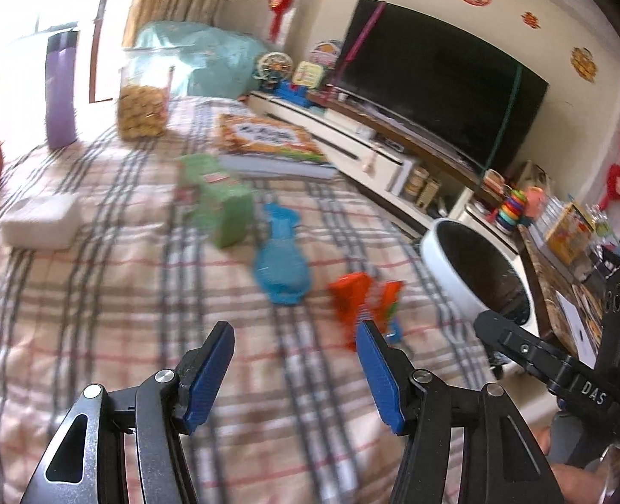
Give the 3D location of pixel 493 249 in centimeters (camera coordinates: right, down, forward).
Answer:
(30.8, -0.6, 36.3)

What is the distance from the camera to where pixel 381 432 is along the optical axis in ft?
0.45

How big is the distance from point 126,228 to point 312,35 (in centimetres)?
208.2

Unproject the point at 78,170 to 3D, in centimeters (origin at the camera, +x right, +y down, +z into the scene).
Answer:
(-28.8, -10.7, 22.4)

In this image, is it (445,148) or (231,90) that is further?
(231,90)

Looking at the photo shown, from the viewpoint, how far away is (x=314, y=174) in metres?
0.34

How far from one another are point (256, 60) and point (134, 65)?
1.64 m

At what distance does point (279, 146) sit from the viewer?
35.1cm

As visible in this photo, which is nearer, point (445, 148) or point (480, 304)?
point (480, 304)

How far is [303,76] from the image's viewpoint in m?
1.50

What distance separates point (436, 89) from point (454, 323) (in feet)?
4.71

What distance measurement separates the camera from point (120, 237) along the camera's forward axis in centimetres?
17.9

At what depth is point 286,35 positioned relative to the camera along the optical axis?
1.50 meters

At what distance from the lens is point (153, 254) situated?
0.18 meters

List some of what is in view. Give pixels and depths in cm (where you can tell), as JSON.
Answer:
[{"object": "green carton", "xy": [220, 204], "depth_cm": 18.1}, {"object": "TV", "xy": [442, 80], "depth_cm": 107.9}, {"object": "boxed book", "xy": [271, 145], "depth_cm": 34.8}, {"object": "orange-red snack wrapper", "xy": [361, 298]}, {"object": "purple bottle", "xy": [62, 93]}, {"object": "white tissue pack", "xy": [41, 221]}]

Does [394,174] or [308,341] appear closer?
[308,341]

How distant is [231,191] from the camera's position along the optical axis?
19.0 centimetres

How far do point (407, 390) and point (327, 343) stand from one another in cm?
11.2
